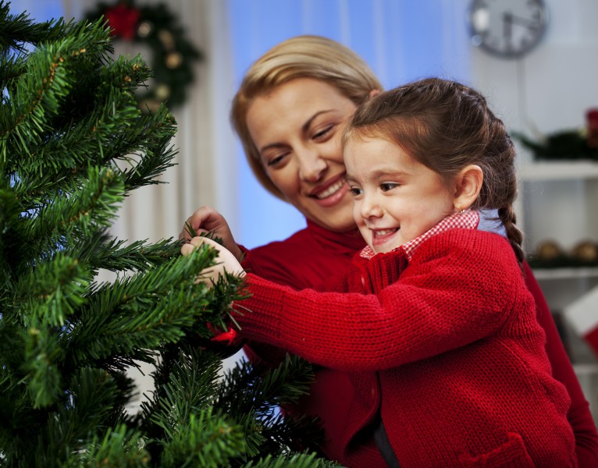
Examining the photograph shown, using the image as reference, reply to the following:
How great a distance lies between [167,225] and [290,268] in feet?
9.03

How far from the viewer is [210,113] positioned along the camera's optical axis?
3881mm

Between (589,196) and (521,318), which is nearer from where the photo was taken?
(521,318)

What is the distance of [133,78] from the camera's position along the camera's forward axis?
2.13ft

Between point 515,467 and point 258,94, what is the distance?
841 millimetres

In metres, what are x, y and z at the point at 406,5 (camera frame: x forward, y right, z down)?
(4.00, 0.65, -1.38)

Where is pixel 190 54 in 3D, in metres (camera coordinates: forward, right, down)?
(3.72, -0.60, -1.00)

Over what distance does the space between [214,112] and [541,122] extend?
6.58 feet

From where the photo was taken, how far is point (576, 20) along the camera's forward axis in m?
4.11

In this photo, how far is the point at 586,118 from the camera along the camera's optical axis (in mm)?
3703

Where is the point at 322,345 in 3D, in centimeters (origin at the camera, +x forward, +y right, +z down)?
(75, 3, 13)

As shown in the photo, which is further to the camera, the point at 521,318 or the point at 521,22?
the point at 521,22

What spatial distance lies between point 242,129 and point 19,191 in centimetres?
84

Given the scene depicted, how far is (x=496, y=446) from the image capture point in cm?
78

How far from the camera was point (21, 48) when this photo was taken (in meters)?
0.73

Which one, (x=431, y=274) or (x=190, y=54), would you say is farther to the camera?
(x=190, y=54)

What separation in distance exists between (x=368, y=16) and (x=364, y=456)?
3.53 m

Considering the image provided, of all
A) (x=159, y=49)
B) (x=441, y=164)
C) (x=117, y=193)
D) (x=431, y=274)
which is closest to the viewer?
(x=117, y=193)

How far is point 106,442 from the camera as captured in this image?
1.71ft

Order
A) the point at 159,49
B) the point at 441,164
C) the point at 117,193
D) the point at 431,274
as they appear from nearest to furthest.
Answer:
the point at 117,193 → the point at 431,274 → the point at 441,164 → the point at 159,49

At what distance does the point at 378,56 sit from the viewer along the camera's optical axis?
4.00 m

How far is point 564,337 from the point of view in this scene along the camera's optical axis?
363 cm

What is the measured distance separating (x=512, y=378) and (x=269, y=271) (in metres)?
0.53
